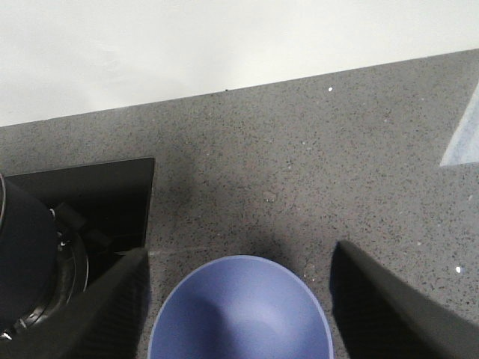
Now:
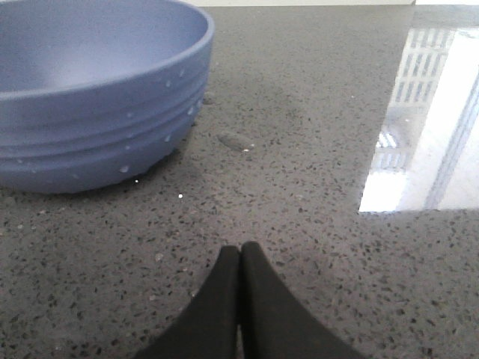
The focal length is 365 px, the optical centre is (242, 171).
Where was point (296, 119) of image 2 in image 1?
hidden
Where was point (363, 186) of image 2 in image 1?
out of view
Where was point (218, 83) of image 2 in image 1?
[313, 245]
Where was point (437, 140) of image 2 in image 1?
out of view
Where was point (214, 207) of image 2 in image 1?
out of view
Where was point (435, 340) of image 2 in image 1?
out of view
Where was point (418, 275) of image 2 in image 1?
out of view
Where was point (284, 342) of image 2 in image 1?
on the gripper
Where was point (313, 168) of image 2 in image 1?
out of view
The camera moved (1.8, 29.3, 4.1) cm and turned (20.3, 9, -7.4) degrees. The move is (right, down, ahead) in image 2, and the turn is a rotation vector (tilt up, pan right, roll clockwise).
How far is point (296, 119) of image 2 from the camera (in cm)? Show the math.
Match in image 1: hidden, so can't triangulate
Depth by eye ≈ 26.0 cm
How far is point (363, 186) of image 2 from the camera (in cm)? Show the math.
Match in image 1: out of view, so can't triangulate
Depth by eye ≈ 20.1 cm
